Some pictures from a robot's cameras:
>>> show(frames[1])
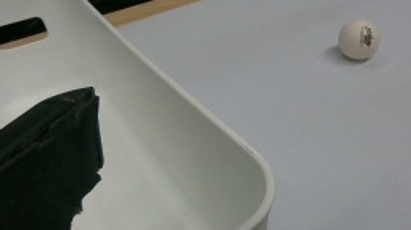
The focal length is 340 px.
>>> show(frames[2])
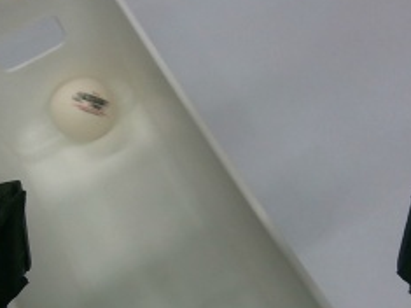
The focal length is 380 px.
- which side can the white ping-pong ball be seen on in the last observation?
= left
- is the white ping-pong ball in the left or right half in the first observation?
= right
